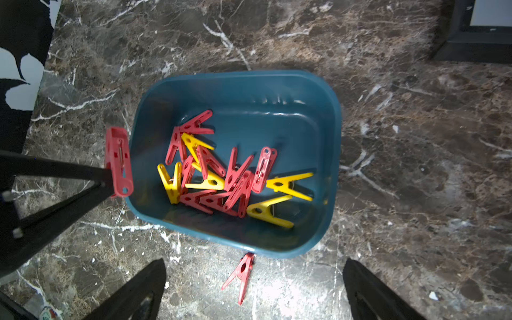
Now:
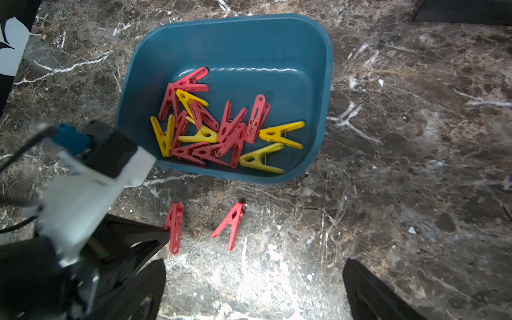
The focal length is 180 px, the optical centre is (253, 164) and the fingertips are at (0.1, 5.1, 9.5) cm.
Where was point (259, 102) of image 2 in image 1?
[265, 154]
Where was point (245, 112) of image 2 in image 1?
[251, 159]
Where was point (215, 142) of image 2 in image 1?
[221, 190]
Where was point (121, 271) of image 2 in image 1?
out of view
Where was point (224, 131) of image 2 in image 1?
[230, 179]
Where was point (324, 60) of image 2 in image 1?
[332, 117]
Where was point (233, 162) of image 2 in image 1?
[241, 211]
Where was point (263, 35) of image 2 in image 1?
[267, 88]
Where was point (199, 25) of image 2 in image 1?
[202, 79]
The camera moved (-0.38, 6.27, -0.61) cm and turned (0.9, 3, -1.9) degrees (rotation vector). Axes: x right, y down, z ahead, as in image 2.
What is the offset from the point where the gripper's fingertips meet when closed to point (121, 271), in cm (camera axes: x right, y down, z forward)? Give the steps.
In image 1: out of view, so can't triangulate
Depth ≈ 13.5 cm
Right of the camera ≈ -9.9 cm
Down from the camera ≈ 7.5 cm
Offset = (right, down, depth) - fingertips = (-9.9, 7.5, 13.5) - (0.1, 5.1, 9.5) = (-10.0, 2.4, 4.0) cm
Is that point where the fingertips would close? no
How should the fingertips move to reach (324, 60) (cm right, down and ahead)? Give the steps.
In image 1: (332, 117)
Lens distortion: small
Without the rotation = (332, 117) rotated by (-0.9, -3, 1.9) degrees = (322, 123)
Parallax in y = 123 - 60 = 63 px
Pixels from centre = 123 - 164 = -41 px
Depth = (focal length * move down - pixels from centre * move ahead) / parallax = (180 * 6.27 - (-41) * (-0.61)) / 63 = (1128.6 - 25.01) / 63 = 1103.59 / 63 = 17.5 cm
Right of the camera ≈ 6.9 cm
Down from the camera ≈ -9.4 cm
Offset = (right, down, depth) - fingertips = (6.9, -9.4, 17.5) - (0.1, 5.1, 9.5) = (6.8, -14.5, 8.0) cm
Is that point where the fingertips would close? no
